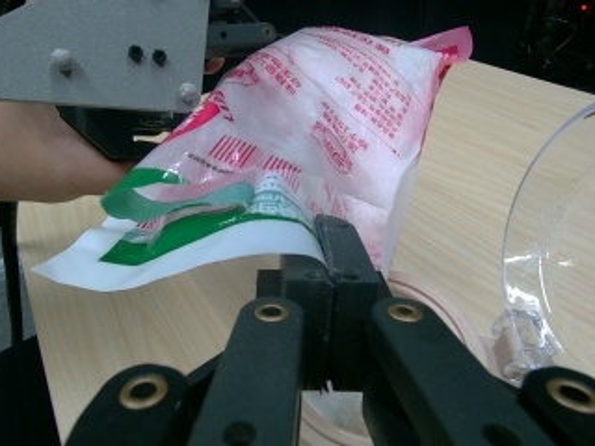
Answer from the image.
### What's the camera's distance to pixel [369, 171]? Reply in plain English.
Seen from the camera, pixel [369, 171] lies at a depth of 15 cm.

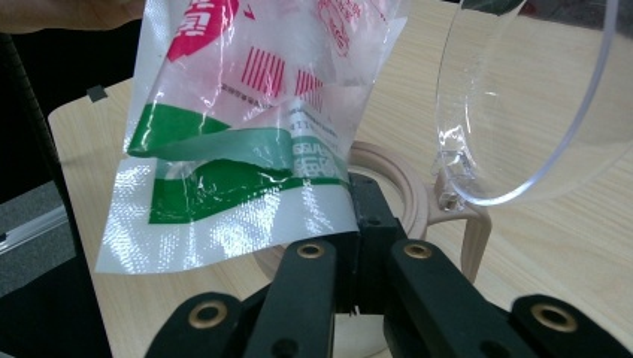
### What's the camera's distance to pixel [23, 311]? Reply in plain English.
Seen from the camera, pixel [23, 311] lies at a depth of 32 cm.

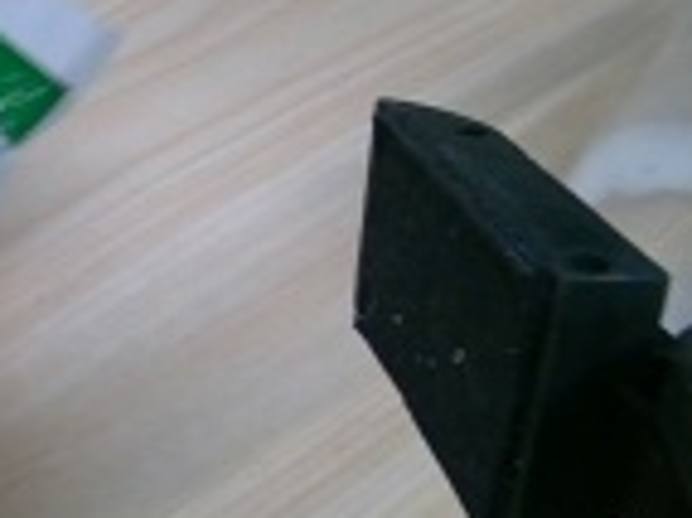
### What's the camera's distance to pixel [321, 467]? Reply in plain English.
Seen from the camera, pixel [321, 467] lies at a depth of 21 cm.

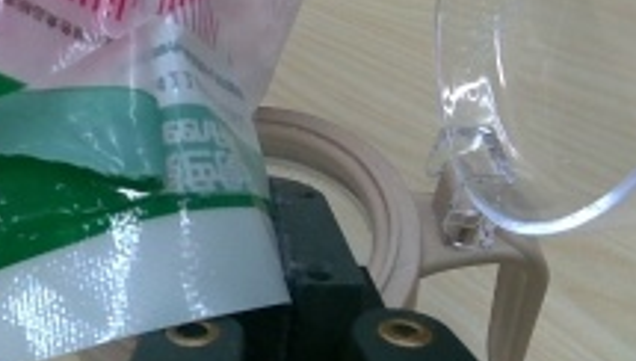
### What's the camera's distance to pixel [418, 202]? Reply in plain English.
Seen from the camera, pixel [418, 202] lies at a depth of 15 cm.

